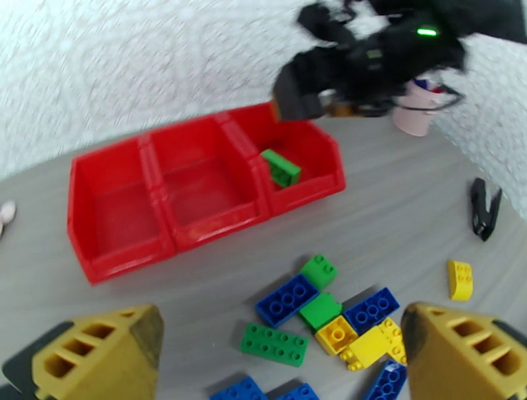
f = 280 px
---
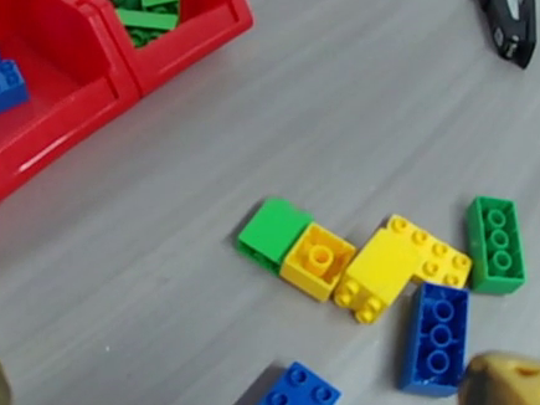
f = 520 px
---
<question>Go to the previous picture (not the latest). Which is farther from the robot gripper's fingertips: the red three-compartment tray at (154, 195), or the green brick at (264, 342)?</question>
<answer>The red three-compartment tray.</answer>
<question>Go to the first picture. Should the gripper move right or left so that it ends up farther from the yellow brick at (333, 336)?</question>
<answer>Left.</answer>
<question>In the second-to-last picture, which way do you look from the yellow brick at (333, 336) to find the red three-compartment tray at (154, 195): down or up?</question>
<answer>Up.</answer>
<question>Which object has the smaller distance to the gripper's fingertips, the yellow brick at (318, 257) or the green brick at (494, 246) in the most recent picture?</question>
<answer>The yellow brick.</answer>
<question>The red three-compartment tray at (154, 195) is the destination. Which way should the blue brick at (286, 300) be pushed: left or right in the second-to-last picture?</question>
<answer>Left.</answer>
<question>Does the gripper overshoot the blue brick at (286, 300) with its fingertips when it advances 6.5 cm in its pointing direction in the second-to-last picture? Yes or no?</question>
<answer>No.</answer>
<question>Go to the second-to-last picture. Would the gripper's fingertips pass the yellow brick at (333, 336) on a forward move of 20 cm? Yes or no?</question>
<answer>Yes.</answer>
